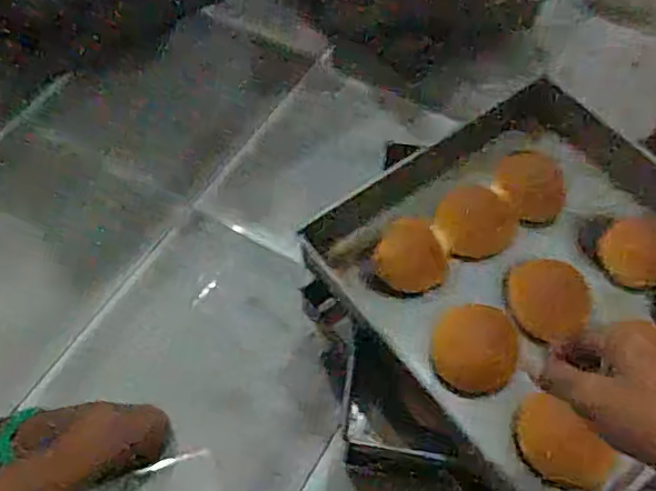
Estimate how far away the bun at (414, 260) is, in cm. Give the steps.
Opposite edges: (371, 257), (448, 257)
True size: about 9.5 cm
Apparent size = 448 - 371 = 77 px
Focal length: about 640 px
Depth = focal length * true size / apparent size = 640 * 9.5 / 77 = 79.0 cm
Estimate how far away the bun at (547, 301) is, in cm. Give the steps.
Opposite edges: (505, 301), (591, 301)
True size: about 10.4 cm
Apparent size = 591 - 505 = 86 px
Depth = focal length * true size / apparent size = 640 * 10.4 / 86 = 77.4 cm
